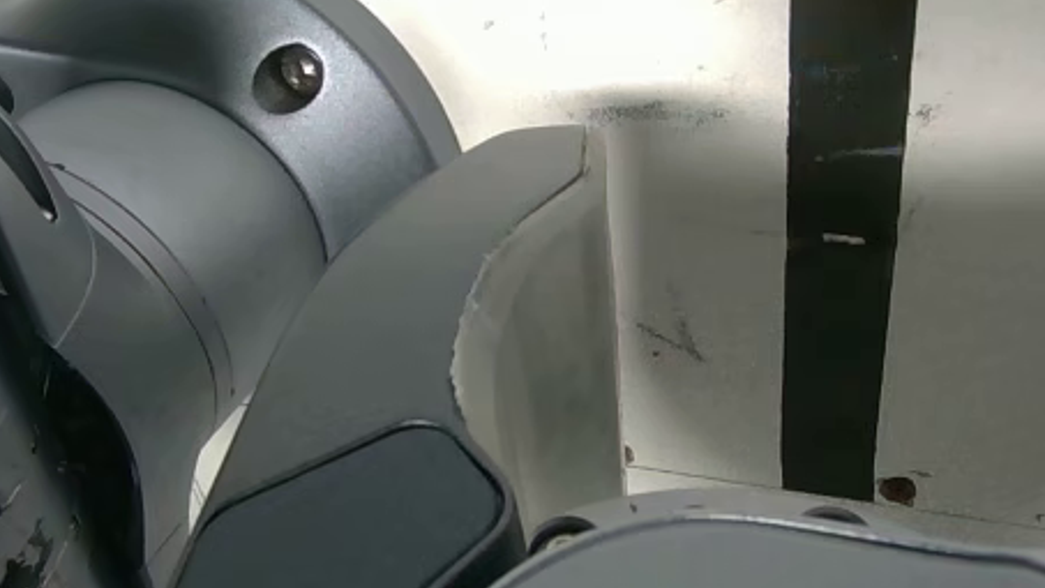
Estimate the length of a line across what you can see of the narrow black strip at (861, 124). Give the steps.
Physical span ~ 2.0 cm
Endpoints: (789, 118), (906, 128)
Apparent span = sqrt((906 - 789)**2 + (128 - 118)**2) = 117 px
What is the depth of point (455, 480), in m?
0.070
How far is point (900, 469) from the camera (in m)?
0.194
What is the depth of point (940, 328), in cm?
17.3
